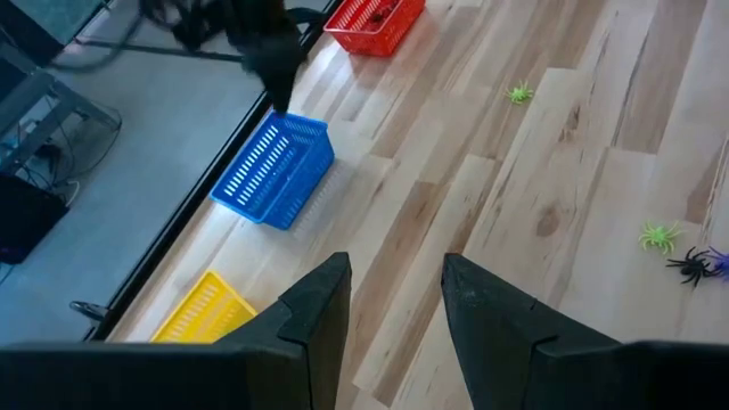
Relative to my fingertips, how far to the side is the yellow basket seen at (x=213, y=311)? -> 19.3 centimeters left
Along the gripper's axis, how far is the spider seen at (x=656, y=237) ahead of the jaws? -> 19.2 centimeters
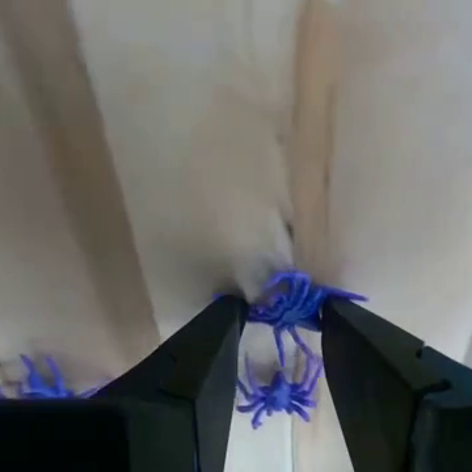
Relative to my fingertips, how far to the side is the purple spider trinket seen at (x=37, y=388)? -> 7.0 centimeters left
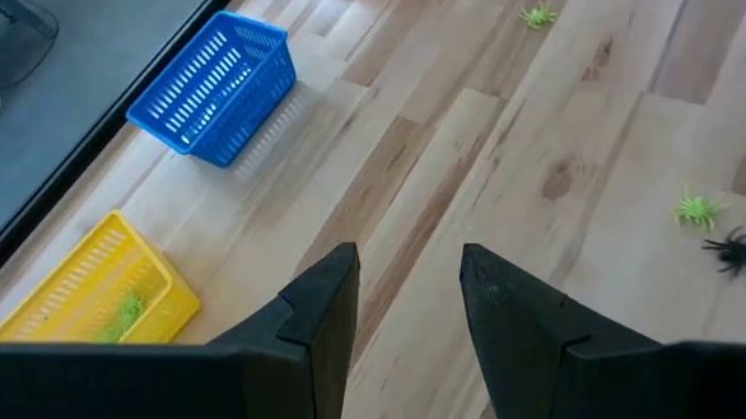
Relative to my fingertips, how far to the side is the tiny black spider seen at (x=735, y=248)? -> 21.4 centimeters right
